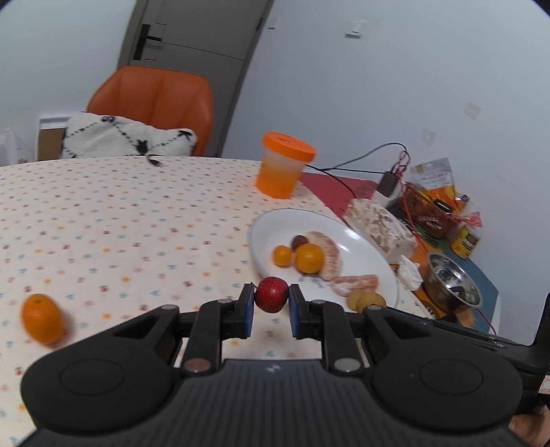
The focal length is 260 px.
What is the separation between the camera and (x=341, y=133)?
104.1 centimetres

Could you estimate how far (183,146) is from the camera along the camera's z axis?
0.745m

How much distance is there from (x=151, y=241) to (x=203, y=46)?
157.2 cm

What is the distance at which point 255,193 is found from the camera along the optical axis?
1.544 ft

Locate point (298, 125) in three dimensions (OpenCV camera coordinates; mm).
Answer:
(132, -537, 1240)

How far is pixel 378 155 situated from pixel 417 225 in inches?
14.36

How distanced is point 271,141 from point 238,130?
1.392 meters

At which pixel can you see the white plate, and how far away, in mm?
(261, 228), 320 mm

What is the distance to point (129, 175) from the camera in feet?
1.232

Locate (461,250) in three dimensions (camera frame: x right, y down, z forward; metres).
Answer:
(0.564, 0.062, 0.613)

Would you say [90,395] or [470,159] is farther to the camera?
[470,159]

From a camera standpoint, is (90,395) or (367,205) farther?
(367,205)

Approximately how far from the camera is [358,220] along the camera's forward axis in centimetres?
46.8

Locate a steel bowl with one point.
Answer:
[451,283]

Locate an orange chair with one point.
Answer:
[151, 102]

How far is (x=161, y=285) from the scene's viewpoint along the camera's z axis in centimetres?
23.5

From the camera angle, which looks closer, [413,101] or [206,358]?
[206,358]

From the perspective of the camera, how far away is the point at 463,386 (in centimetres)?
4.1

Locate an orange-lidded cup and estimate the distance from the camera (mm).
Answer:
(283, 169), 449 mm

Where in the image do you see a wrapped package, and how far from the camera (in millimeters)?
[378,226], 425 millimeters

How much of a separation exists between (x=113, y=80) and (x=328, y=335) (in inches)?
39.05

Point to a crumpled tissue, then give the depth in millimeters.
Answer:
[408,271], 366 millimeters

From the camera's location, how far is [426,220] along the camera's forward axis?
0.670 metres
